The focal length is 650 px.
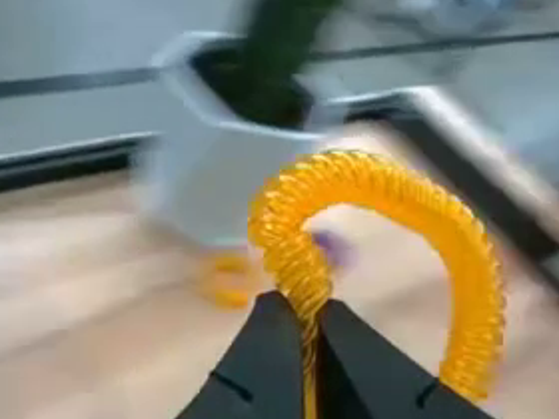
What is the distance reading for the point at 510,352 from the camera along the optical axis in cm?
61.6

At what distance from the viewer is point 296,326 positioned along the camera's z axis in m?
0.10

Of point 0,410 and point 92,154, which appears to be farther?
point 92,154

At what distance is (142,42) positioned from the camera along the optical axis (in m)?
2.33

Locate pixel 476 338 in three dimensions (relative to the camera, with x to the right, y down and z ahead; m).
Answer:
(0.037, 0.024, 0.122)

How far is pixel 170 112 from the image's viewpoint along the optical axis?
0.49 meters

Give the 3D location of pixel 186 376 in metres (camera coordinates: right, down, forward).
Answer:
(-0.067, 0.119, 0.456)

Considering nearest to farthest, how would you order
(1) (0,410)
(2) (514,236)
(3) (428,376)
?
(3) (428,376)
(1) (0,410)
(2) (514,236)

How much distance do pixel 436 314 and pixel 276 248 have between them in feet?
1.75

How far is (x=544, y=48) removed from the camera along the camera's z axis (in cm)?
383.1

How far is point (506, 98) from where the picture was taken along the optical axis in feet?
10.38

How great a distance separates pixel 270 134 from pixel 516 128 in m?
2.75

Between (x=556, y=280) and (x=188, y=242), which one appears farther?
(x=556, y=280)

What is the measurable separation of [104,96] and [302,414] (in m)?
2.08

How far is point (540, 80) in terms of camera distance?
11.415 ft

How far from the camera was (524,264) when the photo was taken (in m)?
0.73

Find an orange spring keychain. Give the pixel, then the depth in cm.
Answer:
[468,274], 12.2 cm

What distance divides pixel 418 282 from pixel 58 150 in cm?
35.7
